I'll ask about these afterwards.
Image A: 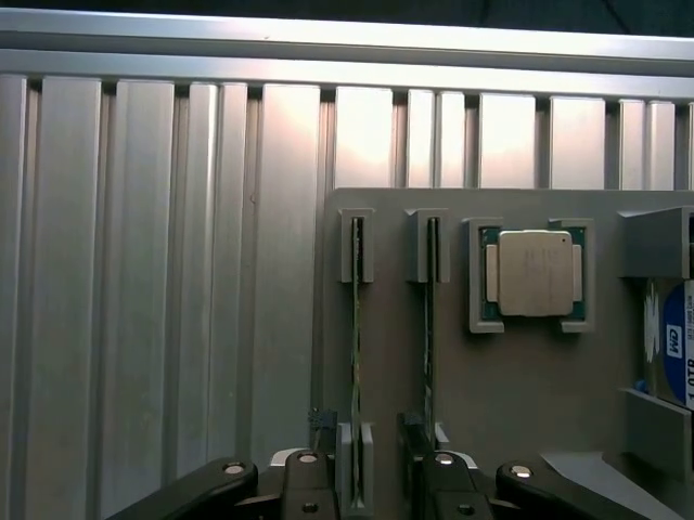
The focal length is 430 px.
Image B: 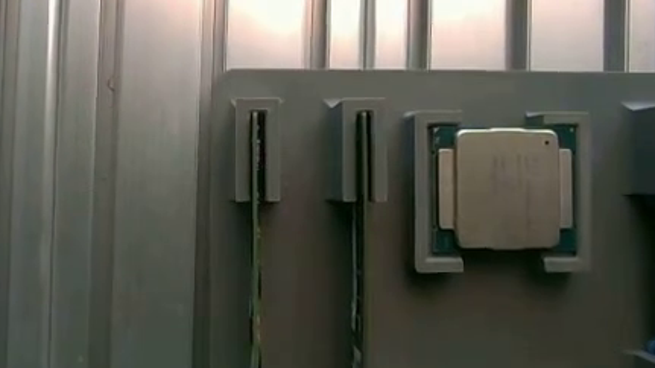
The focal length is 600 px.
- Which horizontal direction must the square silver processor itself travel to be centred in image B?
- left
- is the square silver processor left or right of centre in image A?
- right
